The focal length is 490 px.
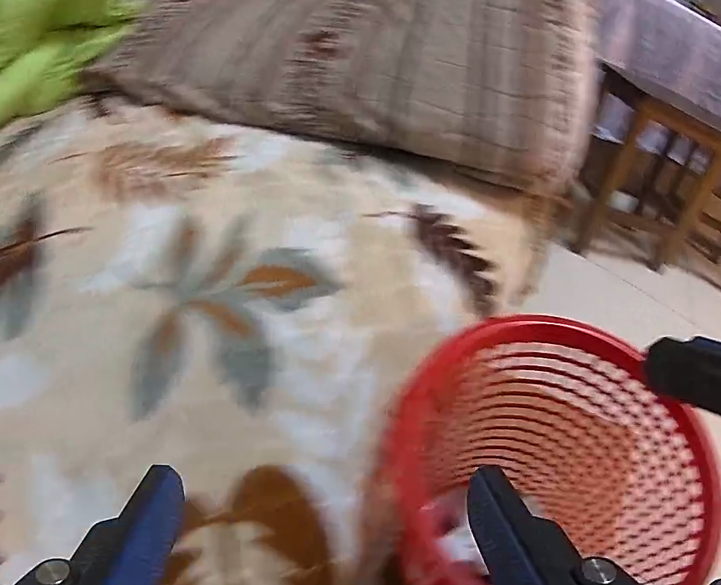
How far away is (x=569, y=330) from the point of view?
30.2 centimetres

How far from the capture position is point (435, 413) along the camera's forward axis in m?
0.266

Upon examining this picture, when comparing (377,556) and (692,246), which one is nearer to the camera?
(377,556)

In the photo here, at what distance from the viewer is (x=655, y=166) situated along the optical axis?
4.241 ft

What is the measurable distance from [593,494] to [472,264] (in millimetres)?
200

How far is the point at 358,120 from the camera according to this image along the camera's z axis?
452 mm

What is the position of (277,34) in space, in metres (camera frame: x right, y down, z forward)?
(-0.090, -0.302, 0.504)

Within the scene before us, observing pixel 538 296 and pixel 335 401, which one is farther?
pixel 538 296

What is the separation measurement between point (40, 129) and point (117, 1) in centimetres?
20.2

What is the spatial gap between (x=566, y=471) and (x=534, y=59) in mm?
358

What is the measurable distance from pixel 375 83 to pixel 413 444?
353 millimetres

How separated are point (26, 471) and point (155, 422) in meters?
0.074

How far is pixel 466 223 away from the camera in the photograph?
413 millimetres

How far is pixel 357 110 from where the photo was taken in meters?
0.451

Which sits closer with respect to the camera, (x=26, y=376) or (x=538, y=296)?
(x=26, y=376)

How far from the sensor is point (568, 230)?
130.4 cm

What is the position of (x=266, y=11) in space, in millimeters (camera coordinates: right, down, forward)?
(-110, -356, 531)

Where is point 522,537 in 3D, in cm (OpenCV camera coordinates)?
(3.3, 4.7, 8.3)

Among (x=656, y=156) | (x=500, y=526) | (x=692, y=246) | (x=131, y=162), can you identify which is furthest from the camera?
(x=692, y=246)

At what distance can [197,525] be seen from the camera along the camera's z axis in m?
0.193

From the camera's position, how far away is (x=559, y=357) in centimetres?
30.9

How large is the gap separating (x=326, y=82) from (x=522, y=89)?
19.2cm

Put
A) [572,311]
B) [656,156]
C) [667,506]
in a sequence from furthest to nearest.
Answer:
1. [656,156]
2. [572,311]
3. [667,506]
